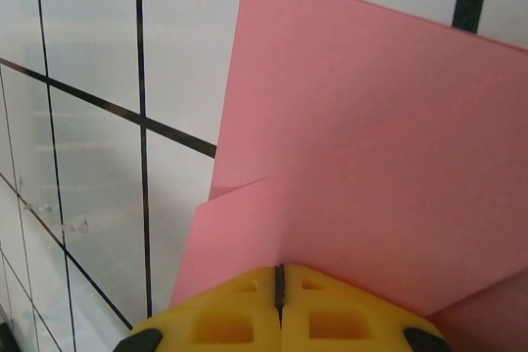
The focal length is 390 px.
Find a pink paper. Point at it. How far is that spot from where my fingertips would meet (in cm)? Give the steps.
Where the fingertips would meet: pixel (281, 288), depth ≈ 9.3 cm
Pink paper: pixel (463, 192), depth ≈ 6.2 cm
Forward = object depth - fingertip depth = 6.2 - 9.3 = -3.1 cm
Right of the fingertips ≈ 2.9 cm
Down from the fingertips ≈ -2.7 cm
Straight-line distance = sqrt(forward^2 + right^2 + down^2) = sqrt((-3.1)^2 + 2.9^2 + (-2.7)^2) = 5.0 cm
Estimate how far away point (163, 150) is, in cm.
12.7
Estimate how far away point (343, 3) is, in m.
0.07
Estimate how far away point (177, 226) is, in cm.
12.9
